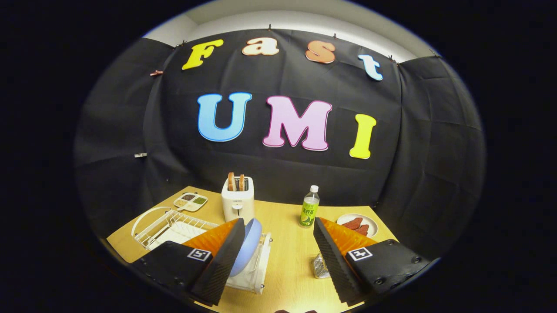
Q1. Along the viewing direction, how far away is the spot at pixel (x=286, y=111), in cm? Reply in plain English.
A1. Seen from the camera, the spot at pixel (x=286, y=111) lies at a depth of 65.9cm.

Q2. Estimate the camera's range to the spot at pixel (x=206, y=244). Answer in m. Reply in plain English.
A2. The depth of the spot at pixel (x=206, y=244) is 0.079m.

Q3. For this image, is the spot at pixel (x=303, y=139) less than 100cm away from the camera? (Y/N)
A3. Y.

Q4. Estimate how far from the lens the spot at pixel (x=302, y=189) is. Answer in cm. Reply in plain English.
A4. The spot at pixel (x=302, y=189) lies at roughly 77.0cm from the camera.

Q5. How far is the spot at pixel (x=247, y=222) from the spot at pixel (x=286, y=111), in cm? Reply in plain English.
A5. Measured in 3D, the distance from the spot at pixel (x=247, y=222) to the spot at pixel (x=286, y=111) is 59.7cm.

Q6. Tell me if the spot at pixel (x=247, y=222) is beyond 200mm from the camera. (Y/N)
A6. Y.

